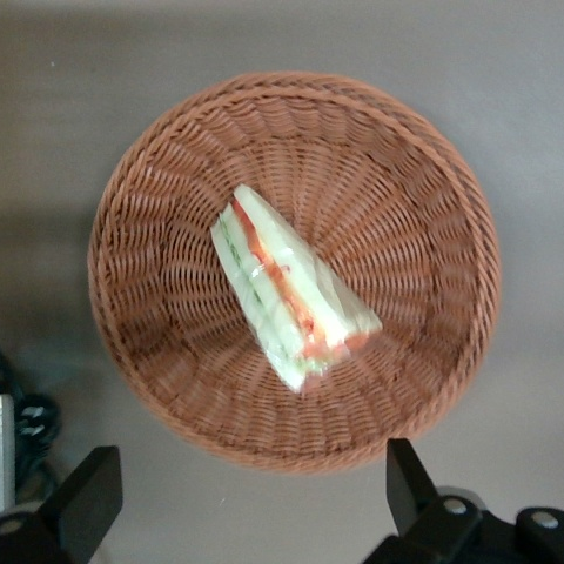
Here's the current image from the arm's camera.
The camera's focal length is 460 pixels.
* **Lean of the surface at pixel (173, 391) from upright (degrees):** 32
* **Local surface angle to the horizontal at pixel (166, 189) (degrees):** 62
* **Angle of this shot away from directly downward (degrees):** 14
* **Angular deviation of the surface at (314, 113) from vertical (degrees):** 29
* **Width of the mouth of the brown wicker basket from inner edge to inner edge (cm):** 27.4
